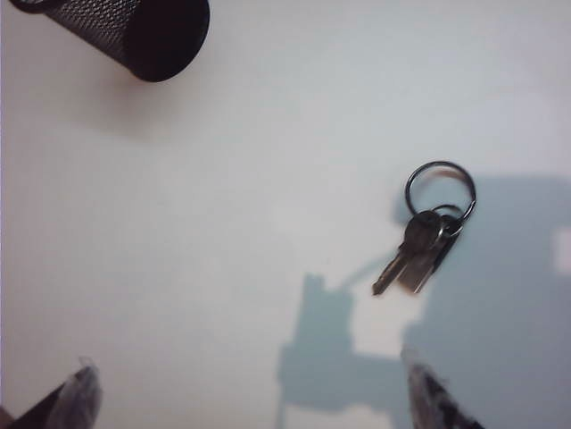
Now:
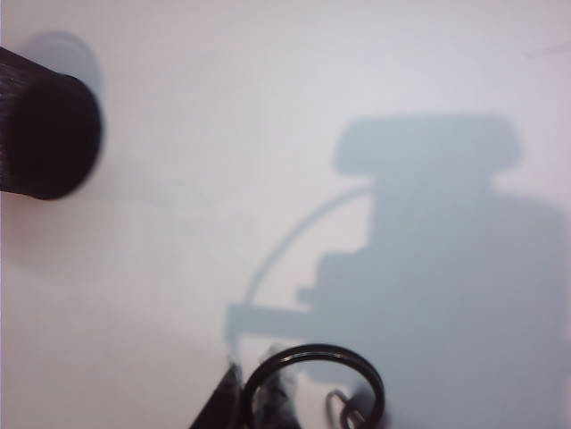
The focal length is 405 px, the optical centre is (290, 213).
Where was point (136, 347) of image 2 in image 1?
[221, 197]
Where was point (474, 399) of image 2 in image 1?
[533, 208]
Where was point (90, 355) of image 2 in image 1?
[180, 208]
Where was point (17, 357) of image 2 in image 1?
[116, 217]
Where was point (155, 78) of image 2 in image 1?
out of view
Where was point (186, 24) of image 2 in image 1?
out of view
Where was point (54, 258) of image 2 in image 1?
[154, 132]
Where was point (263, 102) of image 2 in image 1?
out of view
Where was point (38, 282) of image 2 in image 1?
[139, 154]
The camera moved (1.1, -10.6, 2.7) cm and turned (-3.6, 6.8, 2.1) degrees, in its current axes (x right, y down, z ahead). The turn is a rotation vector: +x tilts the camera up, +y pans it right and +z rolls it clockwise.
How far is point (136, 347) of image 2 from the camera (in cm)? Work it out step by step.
In image 1: (221, 197)
Lens distortion: small
Corrected for the turn = (221, 197) rotated by (3.6, -6.8, -2.1) degrees = (169, 174)
Parallax in y = 174 − 347 = -173 px
Pixels from centre = 174 − 213 = -39 px
Depth = (focal length × move down − pixels from centre × move ahead) ÷ parallax = (405 × (-10.6) − (-39) × 2.7) ÷ (-173) = (-4293 − (-105.3)) ÷ (-173) = -4187.7 ÷ (-173) = 24.2 cm
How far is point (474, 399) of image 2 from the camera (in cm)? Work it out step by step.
In image 1: (533, 208)
Lens distortion: small
Corrected for the turn = (533, 208) rotated by (3.6, -6.8, -2.1) degrees = (472, 176)
Parallax in y = 176 − 399 = -223 px
Pixels from centre = 176 − 213 = -37 px
Depth = (focal length × move down − pixels from centre × move ahead) ÷ parallax = (405 × (-10.6) − (-37) × 2.7) ÷ (-223) = (-4293 − (-99.9)) ÷ (-223) = -4193.1 ÷ (-223) = 18.8 cm
